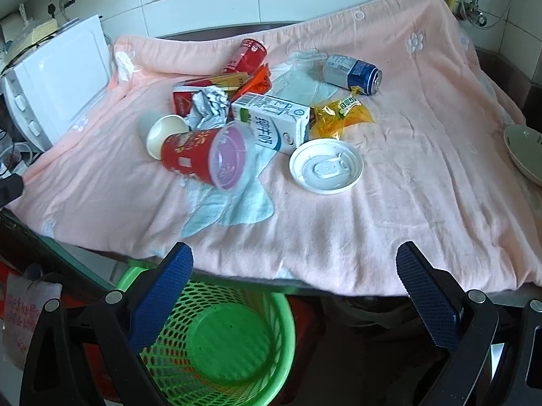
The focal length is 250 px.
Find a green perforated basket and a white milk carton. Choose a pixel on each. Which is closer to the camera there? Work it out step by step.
Green perforated basket: pixel (220, 358), depth ≈ 41.1 cm
White milk carton: pixel (280, 122), depth ≈ 33.0 cm
Comparison: 33.0 < 41.1
Closer: white milk carton
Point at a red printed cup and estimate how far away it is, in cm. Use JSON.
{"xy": [218, 156], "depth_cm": 28.2}
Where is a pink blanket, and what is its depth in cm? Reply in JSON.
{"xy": [440, 184], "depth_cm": 31.4}
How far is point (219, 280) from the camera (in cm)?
25.8
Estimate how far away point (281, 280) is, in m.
0.242
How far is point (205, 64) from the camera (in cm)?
55.4
